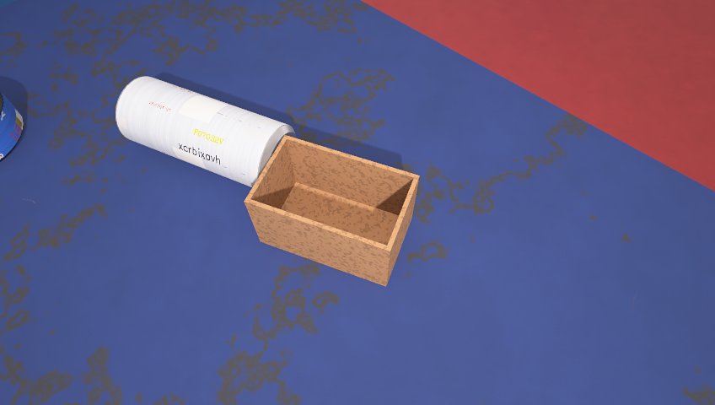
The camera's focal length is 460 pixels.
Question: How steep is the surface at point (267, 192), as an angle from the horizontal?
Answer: 90°.

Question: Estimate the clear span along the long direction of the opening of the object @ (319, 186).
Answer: 9.1cm.

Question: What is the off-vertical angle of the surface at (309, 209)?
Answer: 90°.

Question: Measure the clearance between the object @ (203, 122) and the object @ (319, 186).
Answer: 0.4cm.

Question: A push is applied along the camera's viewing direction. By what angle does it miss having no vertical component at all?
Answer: 58°.

